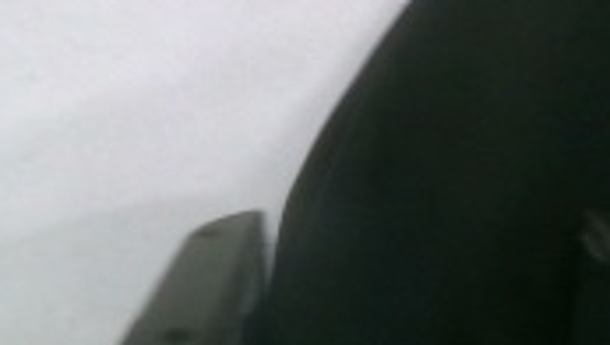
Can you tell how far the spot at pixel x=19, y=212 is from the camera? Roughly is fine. 4 in.
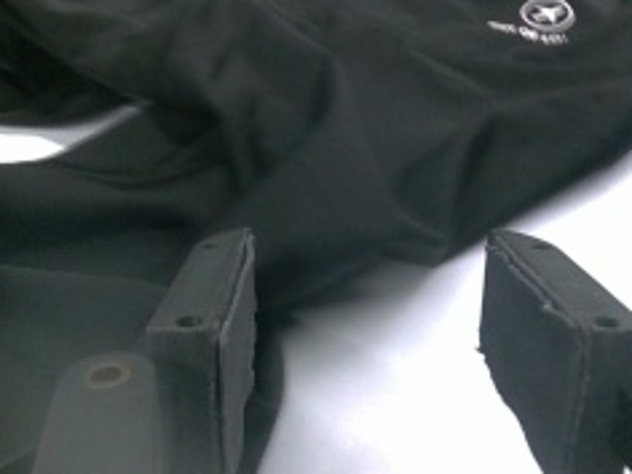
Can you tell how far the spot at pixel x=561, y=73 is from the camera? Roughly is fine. 10 in.
